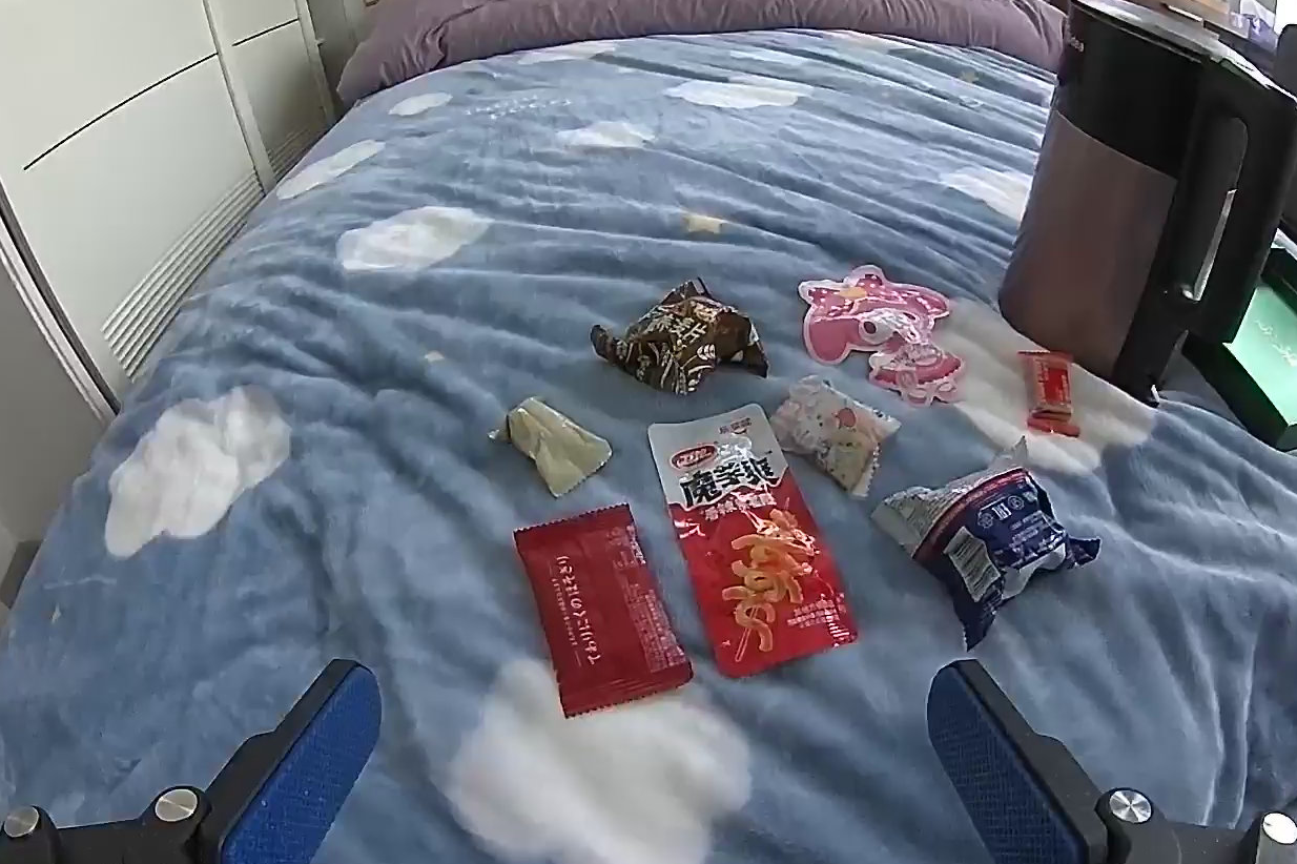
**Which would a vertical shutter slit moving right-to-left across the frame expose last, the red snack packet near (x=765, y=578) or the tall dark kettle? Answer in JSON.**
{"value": "the red snack packet"}

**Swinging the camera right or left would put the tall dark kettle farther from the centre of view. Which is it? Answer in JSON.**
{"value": "left"}

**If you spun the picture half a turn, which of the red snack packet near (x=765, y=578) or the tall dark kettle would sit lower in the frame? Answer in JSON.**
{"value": "the tall dark kettle"}

